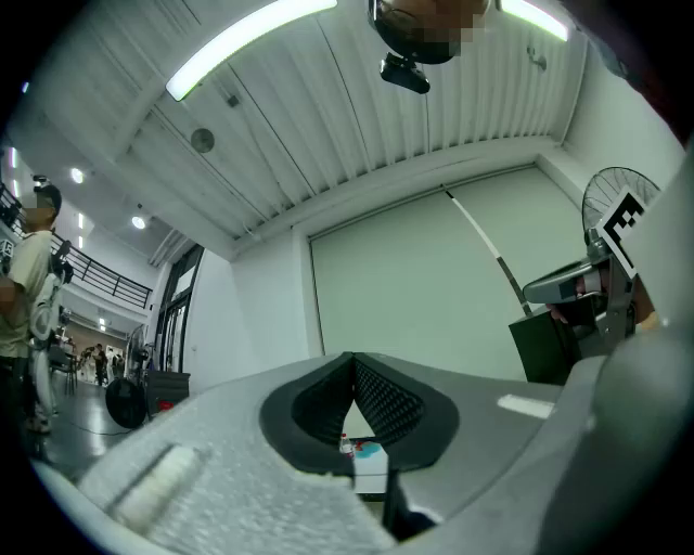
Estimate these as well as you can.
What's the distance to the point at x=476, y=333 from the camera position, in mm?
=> I'd estimate 997 mm.
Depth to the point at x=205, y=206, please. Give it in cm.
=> That's 146.5 cm.
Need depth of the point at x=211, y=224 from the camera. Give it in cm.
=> Somewhere near 168.3 cm.
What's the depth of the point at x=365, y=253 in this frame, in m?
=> 1.575 m.
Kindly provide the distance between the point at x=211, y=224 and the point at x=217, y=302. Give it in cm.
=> Straight line: 101.6 cm.
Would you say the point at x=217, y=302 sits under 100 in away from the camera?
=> Yes
